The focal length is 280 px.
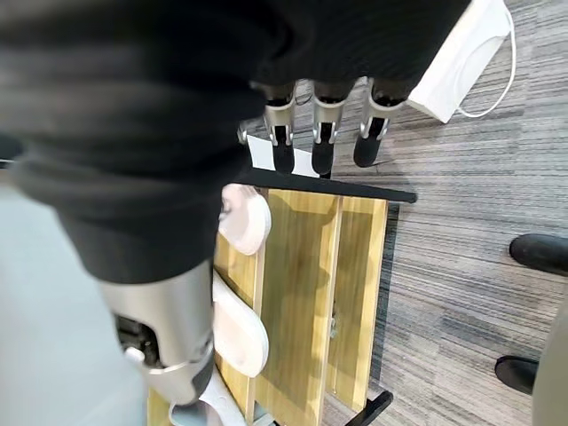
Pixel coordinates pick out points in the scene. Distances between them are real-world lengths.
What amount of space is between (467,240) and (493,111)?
26.1 centimetres

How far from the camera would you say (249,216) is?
1.257ft

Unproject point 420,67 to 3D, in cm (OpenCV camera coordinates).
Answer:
(3.8, -4.0, 7.1)

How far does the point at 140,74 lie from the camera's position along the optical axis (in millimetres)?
36

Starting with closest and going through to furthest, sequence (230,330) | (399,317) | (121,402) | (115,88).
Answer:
(115,88)
(230,330)
(121,402)
(399,317)

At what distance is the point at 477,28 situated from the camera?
47.0cm

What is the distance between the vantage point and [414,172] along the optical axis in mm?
663

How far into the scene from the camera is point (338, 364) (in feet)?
2.31

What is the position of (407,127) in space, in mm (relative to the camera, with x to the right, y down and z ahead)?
(329, -234, 672)

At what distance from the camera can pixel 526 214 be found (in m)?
0.52

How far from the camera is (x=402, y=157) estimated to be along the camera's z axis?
2.237 feet

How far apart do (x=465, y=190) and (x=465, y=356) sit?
35.4 cm

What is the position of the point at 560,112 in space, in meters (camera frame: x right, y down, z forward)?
(0.510, -0.198, 0.482)

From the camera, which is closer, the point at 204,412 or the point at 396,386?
the point at 204,412

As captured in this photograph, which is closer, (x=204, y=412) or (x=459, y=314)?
(x=204, y=412)

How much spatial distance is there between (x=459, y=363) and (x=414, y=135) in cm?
51.9

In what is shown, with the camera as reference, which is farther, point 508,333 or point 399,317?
point 399,317

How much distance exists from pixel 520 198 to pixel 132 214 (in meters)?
0.69

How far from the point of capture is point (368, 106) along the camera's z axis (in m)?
0.12

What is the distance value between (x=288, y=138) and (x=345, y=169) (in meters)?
0.68

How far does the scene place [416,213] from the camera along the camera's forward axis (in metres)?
0.66

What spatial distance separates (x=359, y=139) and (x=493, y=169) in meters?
0.57

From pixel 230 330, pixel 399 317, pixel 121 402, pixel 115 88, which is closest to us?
pixel 115 88
